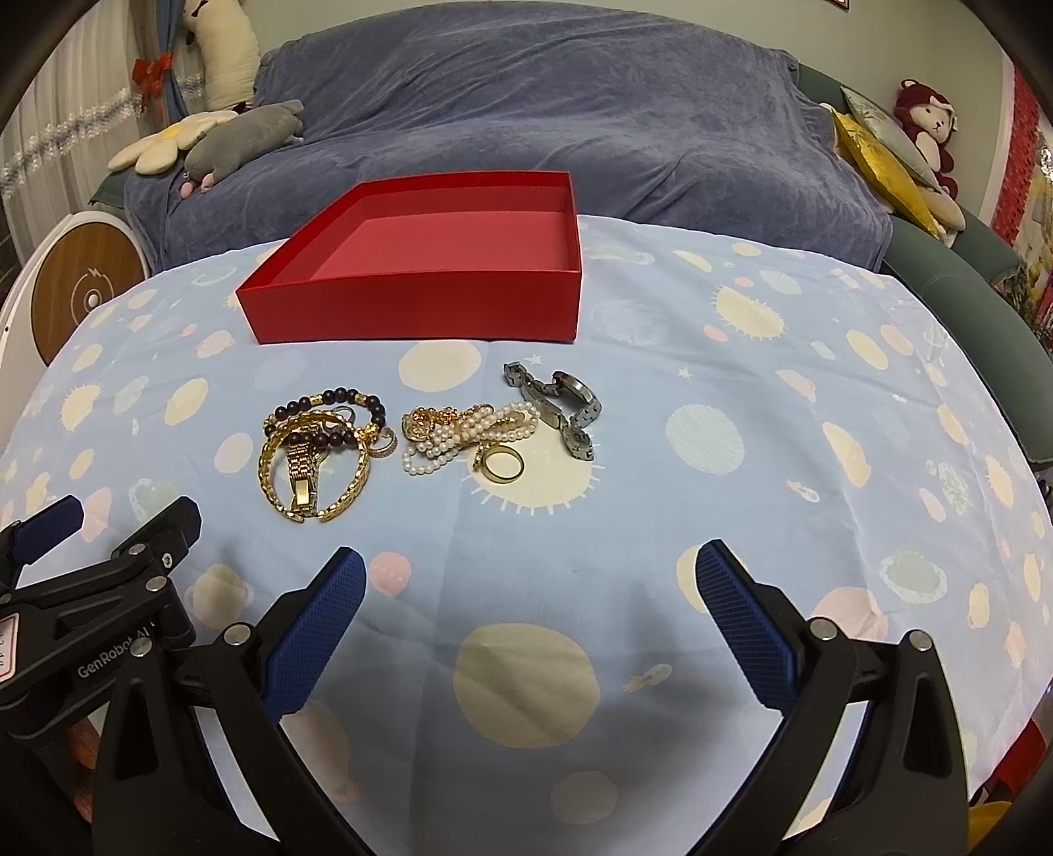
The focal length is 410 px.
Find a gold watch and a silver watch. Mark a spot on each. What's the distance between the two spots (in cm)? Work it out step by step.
Gold watch: pixel (305, 469), depth ≈ 17.7 cm
Silver watch: pixel (560, 409), depth ≈ 21.2 cm
Offset across the image ≈ 13.0 cm
Depth offset = 21.2 − 17.7 = 3.5 cm
Straight-line distance = √(offset across the image² + depth offset²) = √(13.0² + 3.5²) = 13.5 cm
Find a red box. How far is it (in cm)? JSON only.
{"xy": [422, 310], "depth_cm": 23.7}
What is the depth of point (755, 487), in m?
0.183
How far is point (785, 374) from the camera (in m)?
0.239
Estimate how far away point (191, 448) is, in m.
0.193
